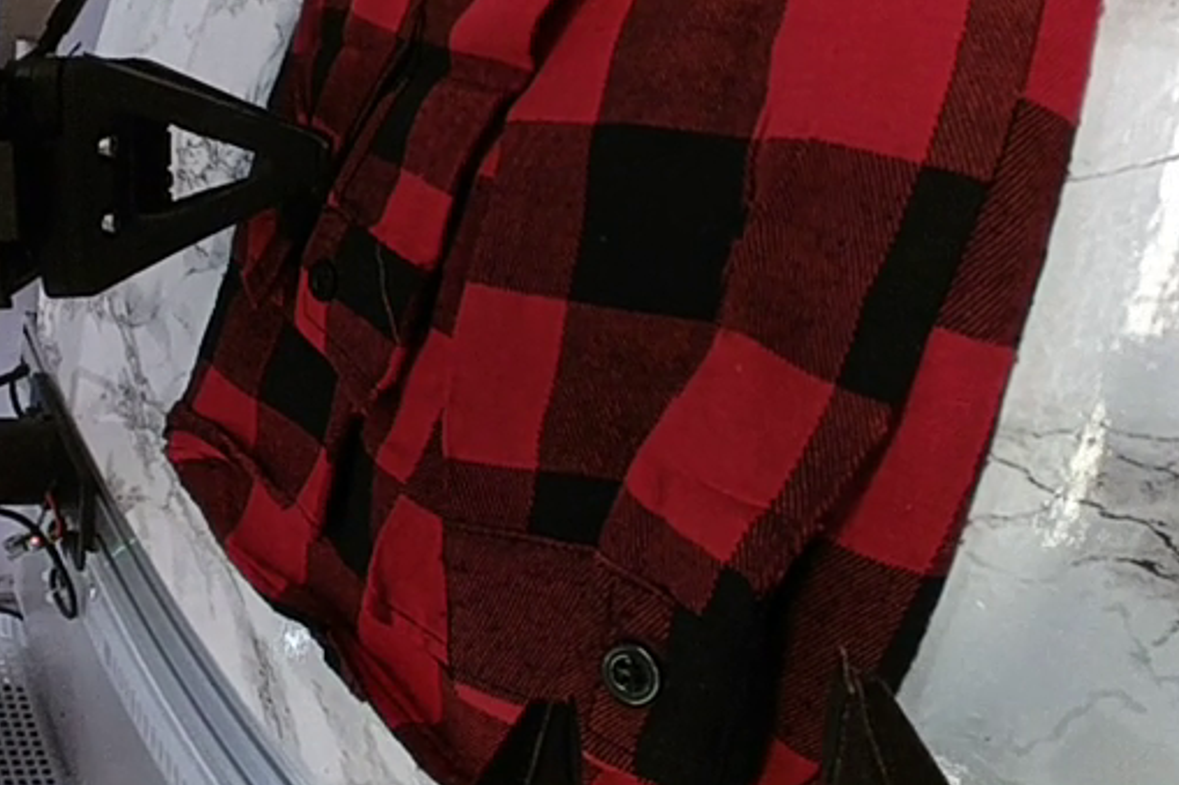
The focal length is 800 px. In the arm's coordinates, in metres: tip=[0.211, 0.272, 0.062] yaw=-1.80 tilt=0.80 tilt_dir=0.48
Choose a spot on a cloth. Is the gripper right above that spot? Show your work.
Cloth: at (689, 72)
Where the gripper would land: (811, 656)
Offset right in the picture ≈ -0.022 m
Offset up in the picture ≈ 0.109 m
Picture right, in the arm's axes = (cos(yaw), sin(yaw)) = (cos(-1.80), sin(-1.80)) = (-0.227, -0.974)
Picture up, in the arm's axes = (-sin(yaw), cos(yaw)) = (0.974, -0.227)
Move = offset right × picture right + offset up × picture up = -0.022 × (-0.227, -0.974) + 0.109 × (0.974, -0.227) = (0.111, -0.003) m
New position = tip + move = (0.211, 0.272) + (0.111, -0.003) = (0.322, 0.269) m
Length of the move = √(0.111² + (-0.003)²) = 0.111 m
Lined up (within 0.02 m)? 0.111 ≥ 0.02, so no
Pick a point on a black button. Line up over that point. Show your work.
Black button: at (633, 679)
Where the gripper would land: (811, 656)
Offset right in the picture ≈ -0.029 m
Offset up in the picture ≈ -0.005 m
Picture right, in the arm's axes = (cos(yaw), sin(yaw)) = (cos(-1.80), sin(-1.80)) = (-0.227, -0.974)
Picture up, in the arm's axes = (-sin(yaw), cos(yaw)) = (0.974, -0.227)
Move = offset right × picture right + offset up × picture up = -0.029 × (-0.227, -0.974) + (-0.005) × (0.974, -0.227) = (0.002, 0.029) m
New position = tip + move = (0.211, 0.272) + (0.002, 0.029) = (0.213, 0.301) m
Length of the move = √(0.002² + 0.029²) = 0.029 m
Lined up before the move (within 0.02 m)? 0.029 ≥ 0.02, so no
